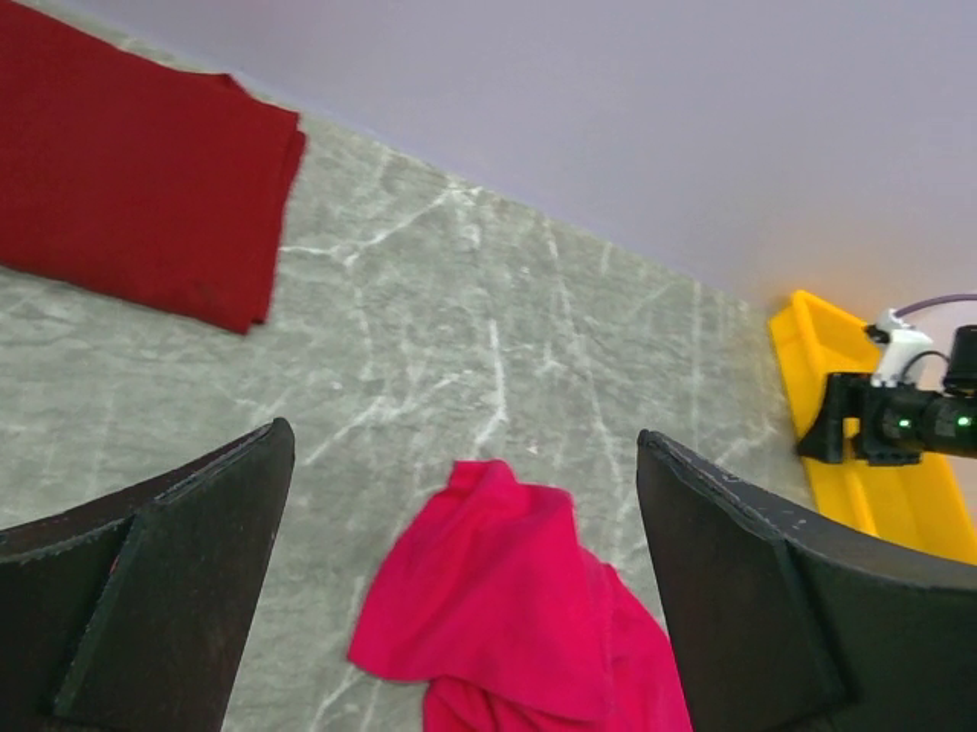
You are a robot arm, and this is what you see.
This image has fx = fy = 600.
Suppose the dark red folded cloth shirt at column 138, row 168 gets bumped leftward in the photo. Does that move it toward the centre?
no

Which thirds line would the dark red folded cloth shirt at column 138, row 168 have to cross the centre of the frame to reach: right or left?
right

